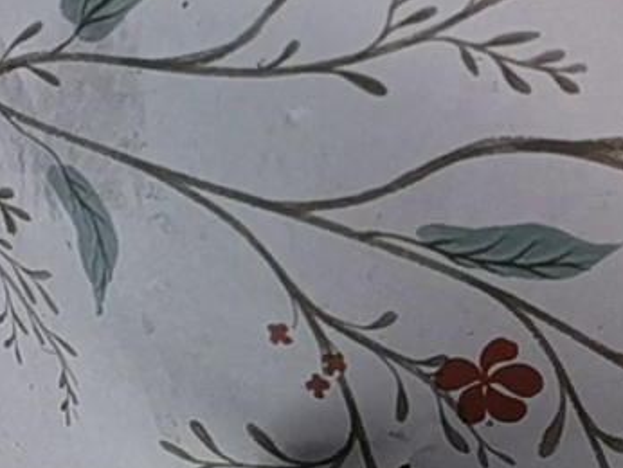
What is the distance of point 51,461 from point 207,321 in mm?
54

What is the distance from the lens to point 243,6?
0.09 metres

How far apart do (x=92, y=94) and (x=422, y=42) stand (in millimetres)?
55

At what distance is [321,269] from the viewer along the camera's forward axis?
94mm

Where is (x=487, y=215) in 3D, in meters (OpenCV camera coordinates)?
(0.025, -0.003, 0.086)

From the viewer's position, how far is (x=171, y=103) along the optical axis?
9.4cm

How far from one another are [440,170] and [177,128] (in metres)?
0.04

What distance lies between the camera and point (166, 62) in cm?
9.3

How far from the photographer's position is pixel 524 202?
84 millimetres

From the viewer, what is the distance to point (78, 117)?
9.9cm

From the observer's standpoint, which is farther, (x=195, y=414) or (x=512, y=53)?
(x=195, y=414)

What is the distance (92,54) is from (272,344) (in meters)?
0.06

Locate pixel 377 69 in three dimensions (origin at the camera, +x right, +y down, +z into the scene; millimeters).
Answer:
(9, -23, 85)

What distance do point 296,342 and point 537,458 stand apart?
0.144ft

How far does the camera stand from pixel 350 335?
95 millimetres

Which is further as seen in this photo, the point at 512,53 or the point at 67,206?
the point at 67,206

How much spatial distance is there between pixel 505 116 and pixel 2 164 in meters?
0.09

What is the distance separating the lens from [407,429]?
9.5cm

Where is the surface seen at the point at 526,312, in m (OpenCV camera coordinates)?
(0.032, 0.012, 0.087)

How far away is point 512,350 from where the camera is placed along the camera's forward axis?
0.09m
